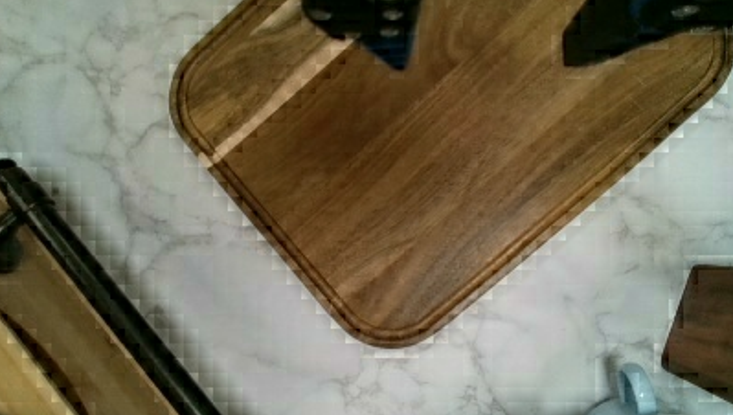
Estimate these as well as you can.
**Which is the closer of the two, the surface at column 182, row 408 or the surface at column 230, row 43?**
the surface at column 182, row 408

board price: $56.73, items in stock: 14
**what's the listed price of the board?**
$56.73

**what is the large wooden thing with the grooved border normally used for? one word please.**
cutting

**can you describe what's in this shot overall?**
a large brown wooden board with rounded corners lies on a white marble-look surface, with two dark gripper fingers reaching in from the top. a wooden item with a black bar along its edge is at the lower left. at the right there's part of a dark brown wooden piece and a light blue object with a loop handle.

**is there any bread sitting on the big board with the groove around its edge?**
no, there isn't

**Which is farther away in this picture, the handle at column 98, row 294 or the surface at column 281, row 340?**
the surface at column 281, row 340

